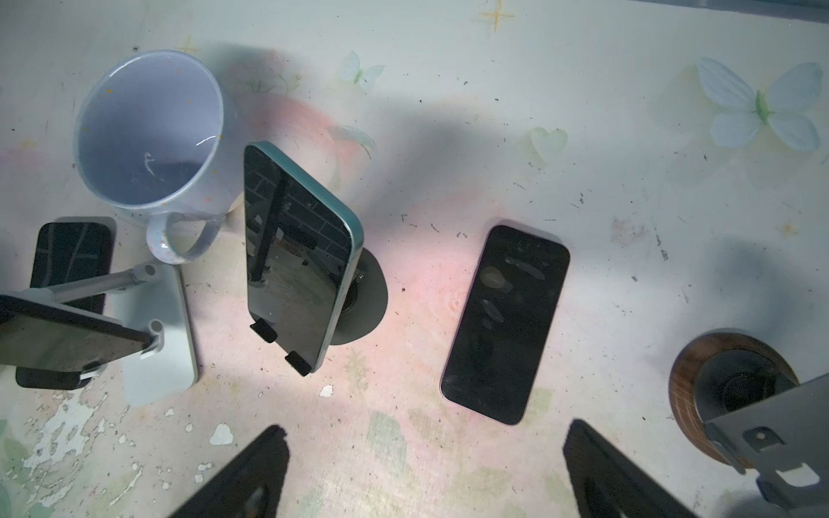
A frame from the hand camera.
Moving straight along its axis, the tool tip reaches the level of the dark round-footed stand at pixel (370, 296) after 16.4 centimetres.
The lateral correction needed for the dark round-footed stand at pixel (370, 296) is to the left.
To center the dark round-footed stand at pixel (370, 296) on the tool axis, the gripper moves 4.2 centimetres to the left and 5.1 centimetres down.
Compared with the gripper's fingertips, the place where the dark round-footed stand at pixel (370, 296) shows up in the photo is higher.
